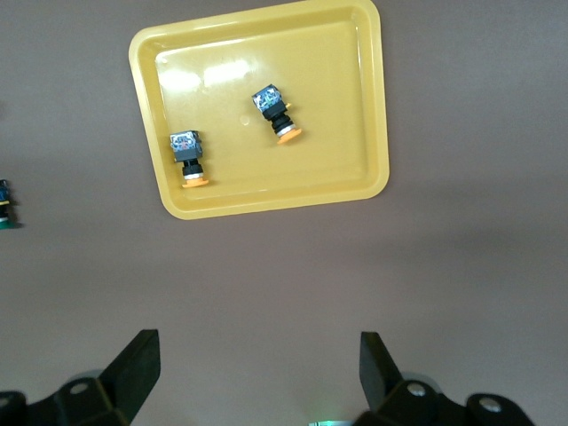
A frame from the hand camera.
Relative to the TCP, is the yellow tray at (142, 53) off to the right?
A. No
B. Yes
A
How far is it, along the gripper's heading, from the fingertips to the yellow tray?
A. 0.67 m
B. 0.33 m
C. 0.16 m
B
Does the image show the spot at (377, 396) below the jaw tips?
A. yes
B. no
A
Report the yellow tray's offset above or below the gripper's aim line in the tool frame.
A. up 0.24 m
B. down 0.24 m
A
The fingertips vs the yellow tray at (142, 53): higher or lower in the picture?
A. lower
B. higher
A
